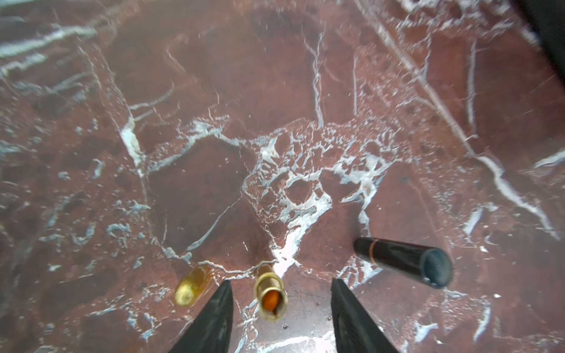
**Is the black lipstick @ (403, 263) leftward or rightward of the gripper?
(A) left (B) right**
(B)

**How far is the gold lipstick tube @ (270, 298) displaced sideways from the gripper fingers?**
Left by 7mm.

**How far away along the pointing direction is the black lipstick @ (403, 263) from the gripper fingertips?
(A) 22mm (B) 47mm (C) 33mm**
(A)

**how far forward must the claw go to be level with the gold lipstick tube @ (270, 298)**
12mm.

